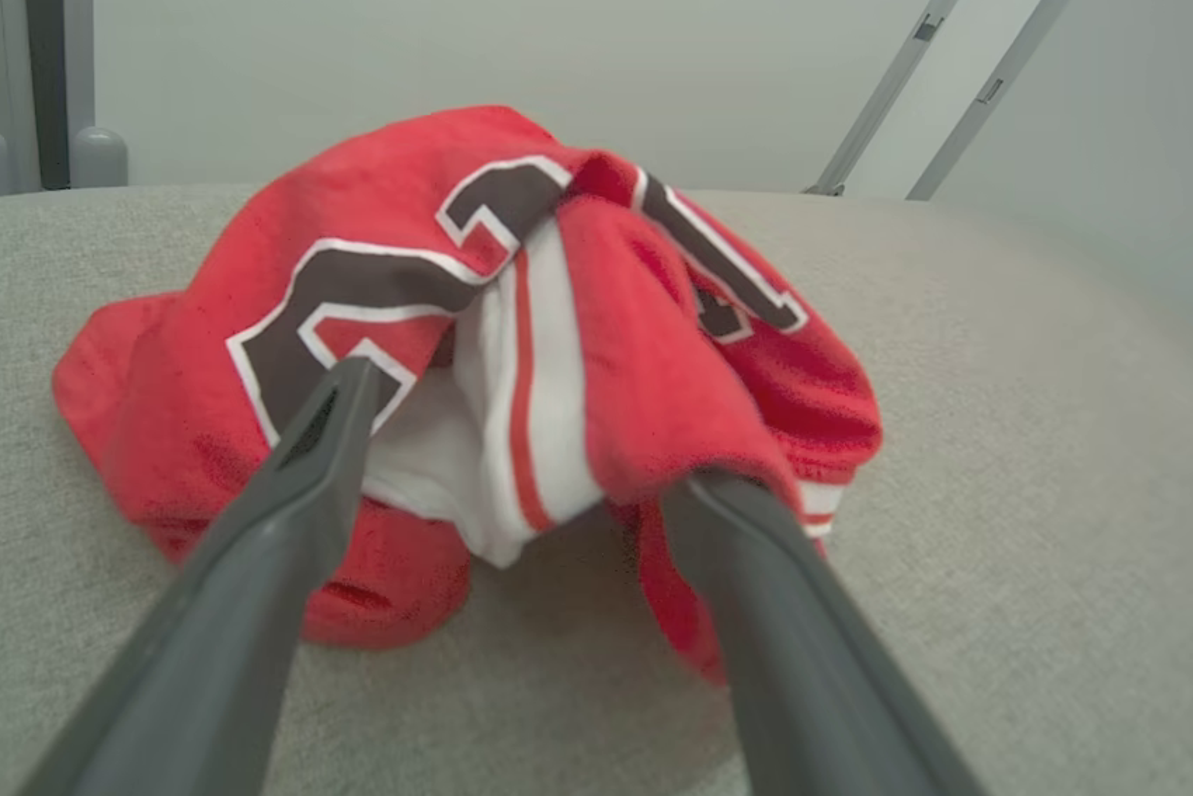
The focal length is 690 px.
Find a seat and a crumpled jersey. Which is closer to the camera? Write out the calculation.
Seat: at (1028, 577), depth ~ 23.3 cm
Crumpled jersey: at (354, 281), depth ~ 13.3 cm
Comparison: 13.3 < 23.3
Answer: crumpled jersey
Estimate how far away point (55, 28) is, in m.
0.479
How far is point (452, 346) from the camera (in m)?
0.139
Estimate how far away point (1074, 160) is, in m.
0.923
